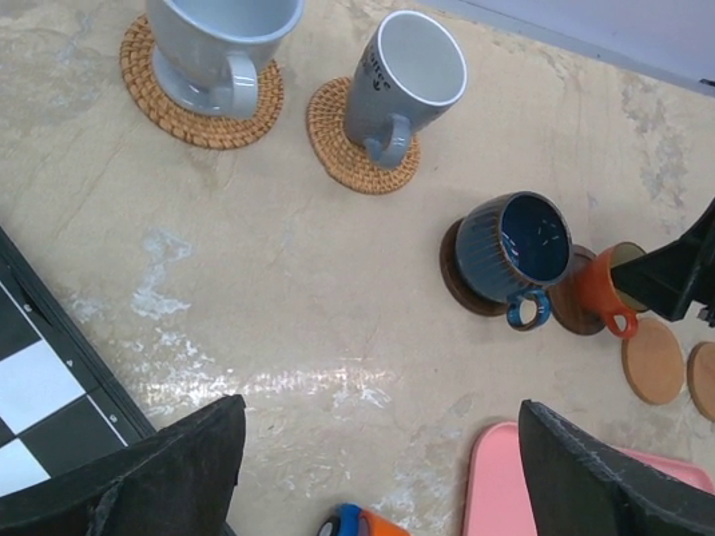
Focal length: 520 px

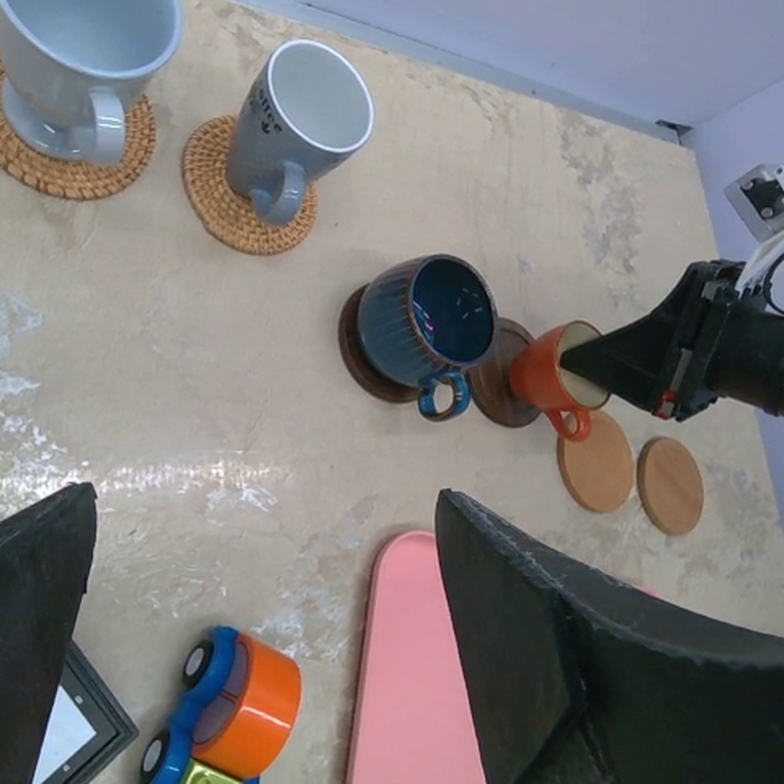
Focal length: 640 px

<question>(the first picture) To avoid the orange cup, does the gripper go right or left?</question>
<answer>Left.</answer>
